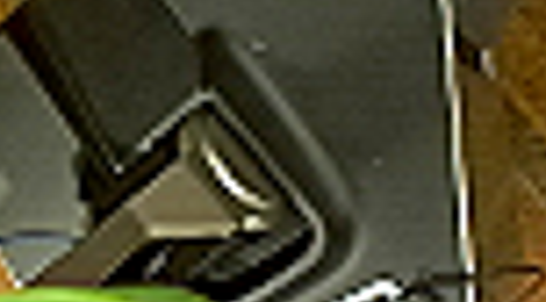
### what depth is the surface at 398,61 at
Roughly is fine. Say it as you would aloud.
fifty-four centimetres

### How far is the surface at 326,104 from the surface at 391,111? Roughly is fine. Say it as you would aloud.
six centimetres

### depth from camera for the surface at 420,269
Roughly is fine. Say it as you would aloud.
fifty-six centimetres

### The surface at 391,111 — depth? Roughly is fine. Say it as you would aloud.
fifty-five centimetres

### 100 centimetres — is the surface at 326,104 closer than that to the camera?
yes

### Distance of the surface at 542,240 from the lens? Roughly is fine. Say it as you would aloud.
eighty-seven centimetres

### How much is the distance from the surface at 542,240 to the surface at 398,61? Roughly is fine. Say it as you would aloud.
forty-five centimetres

